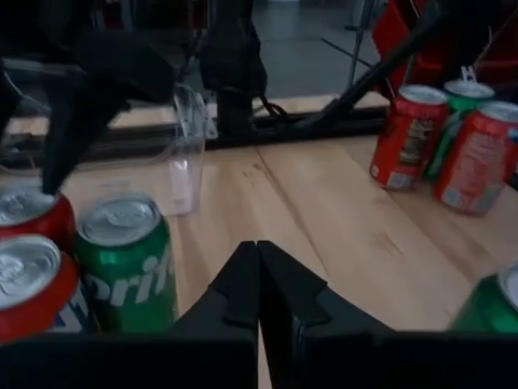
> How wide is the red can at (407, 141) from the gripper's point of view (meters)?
0.060 m
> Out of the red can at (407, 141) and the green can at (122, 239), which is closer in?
the green can
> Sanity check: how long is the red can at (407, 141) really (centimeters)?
13.3 cm
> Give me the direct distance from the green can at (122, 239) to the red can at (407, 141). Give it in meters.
0.365 m
